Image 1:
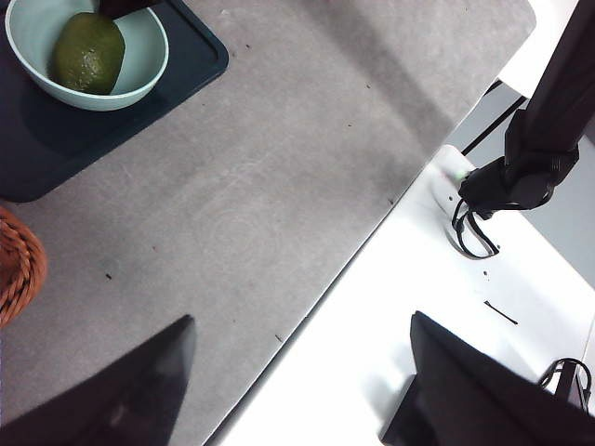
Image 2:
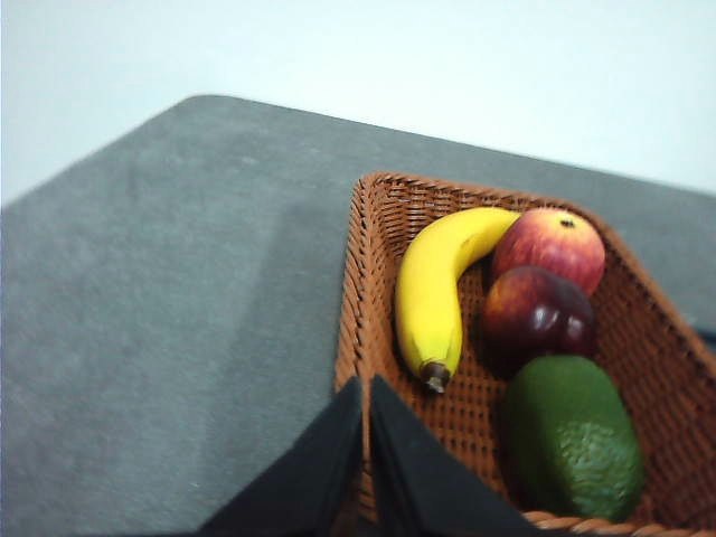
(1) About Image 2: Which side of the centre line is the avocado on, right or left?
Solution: right
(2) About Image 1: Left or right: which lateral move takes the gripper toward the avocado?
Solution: left
